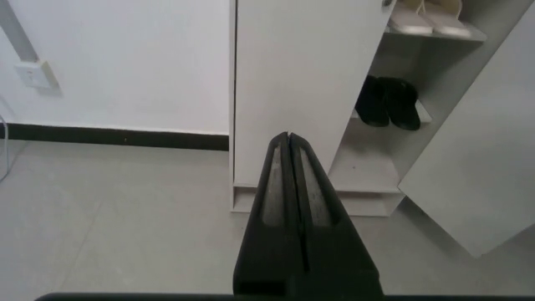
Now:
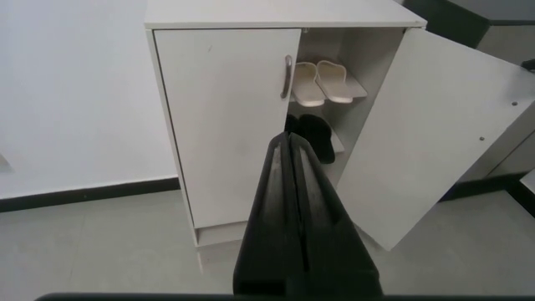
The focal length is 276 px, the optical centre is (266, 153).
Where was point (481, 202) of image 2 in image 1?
out of view
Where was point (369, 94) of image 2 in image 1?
[490, 38]
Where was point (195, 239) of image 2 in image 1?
[232, 201]
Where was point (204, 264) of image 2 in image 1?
[237, 233]
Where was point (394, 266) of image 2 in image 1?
[470, 285]
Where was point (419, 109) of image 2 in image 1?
out of view
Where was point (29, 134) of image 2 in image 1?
[82, 52]
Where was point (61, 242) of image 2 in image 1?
[93, 180]
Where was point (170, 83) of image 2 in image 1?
out of view
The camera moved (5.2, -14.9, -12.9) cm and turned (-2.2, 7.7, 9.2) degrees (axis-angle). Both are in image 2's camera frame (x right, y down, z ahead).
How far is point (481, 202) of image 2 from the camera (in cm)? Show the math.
In image 1: out of view, so can't triangulate
Estimated depth ~ 117.5 cm
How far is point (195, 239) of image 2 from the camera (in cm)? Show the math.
In image 1: (232, 201)
Lens distortion: small
With the camera's turn undone = (232, 201) rotated by (2.2, -7.7, -9.2) degrees = (201, 199)
Disparity in y = 199 - 239 = -40 px
Pixels from centre = 199 - 153 = 46 px
Depth = (focal length * move down - pixels from centre * move ahead) / disparity = (276 * (-14.9) - 46 * (-12.9)) / (-40) = (-4112.4 - (-593.4)) / (-40) = -3519 / (-40) = 88.0 cm
